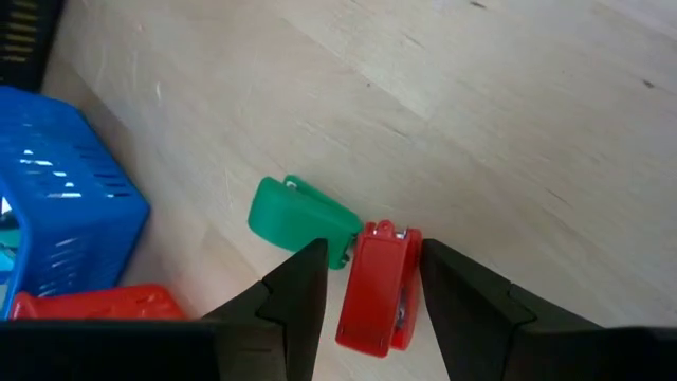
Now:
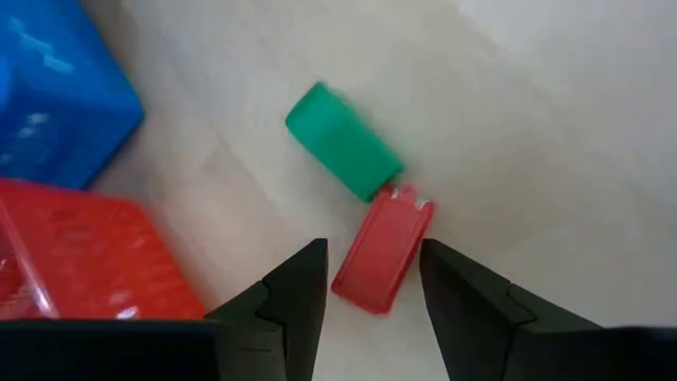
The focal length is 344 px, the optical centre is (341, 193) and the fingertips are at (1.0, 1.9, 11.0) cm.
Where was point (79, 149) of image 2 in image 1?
[102, 254]
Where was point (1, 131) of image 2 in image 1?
[36, 261]
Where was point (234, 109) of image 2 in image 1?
[215, 196]
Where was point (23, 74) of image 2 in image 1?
[38, 214]
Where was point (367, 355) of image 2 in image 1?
out of view
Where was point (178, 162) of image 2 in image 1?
[183, 245]
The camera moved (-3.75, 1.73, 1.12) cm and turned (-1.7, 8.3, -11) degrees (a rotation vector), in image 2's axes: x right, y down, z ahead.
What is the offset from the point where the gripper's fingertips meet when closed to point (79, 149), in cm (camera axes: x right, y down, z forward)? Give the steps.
Same point in image 1: (102, 254)
Lens distortion: small
With the camera's turn undone = (102, 254) rotated by (1.7, -8.3, 11) degrees = (13, 193)
Disparity in x = 13 - 79 = -66 px
Pixels from centre = 13 - 341 = -328 px
Depth = (focal length * move right - pixels from centre * move ahead) / disparity = (344 * (-3.75) - (-328) * 1.12) / (-66) = (-1290 - (-367.36)) / (-66) = -922.64 / (-66) = 14.0 cm
Right of the camera = (x - centre x) * depth / focal length = (79 - 341) * 14.0 / 344 = -10.7 cm
Down from the camera = (y - centre y) * depth / focal length = (149 - 193) * 14.0 / 344 = -1.8 cm
From the fingertips = (right, down, depth) - fingertips = (-10.7, -1.8, 14.0) - (1.0, 1.9, 11.0) = (-11.7, -3.7, 3.0) cm
Would the fingertips close on that exact spot? no
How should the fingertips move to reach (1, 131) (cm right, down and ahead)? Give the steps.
Same point in image 1: (36, 261)
Lens distortion: small
With the camera's turn undone = (36, 261) rotated by (1.7, -8.3, 11) degrees = (-74, 187)
Disparity in x = -74 - 1 = -75 px
Pixels from centre = -74 - 341 = -415 px
Depth = (focal length * move right - pixels from centre * move ahead) / disparity = (344 * (-3.75) - (-415) * 1.12) / (-75) = (-1290 - (-464.8)) / (-75) = -825.2 / (-75) = 11.0 cm
Right of the camera = (x - centre x) * depth / focal length = (1 - 341) * 11.0 / 344 = -10.9 cm
Down from the camera = (y - centre y) * depth / focal length = (131 - 193) * 11.0 / 344 = -2.0 cm
From the fingertips = (right, down, depth) - fingertips = (-10.9, -2.0, 11.0) - (1.0, 1.9, 11.0) = (-11.9, -3.9, 0.0) cm
Would the fingertips close on that exact spot? no
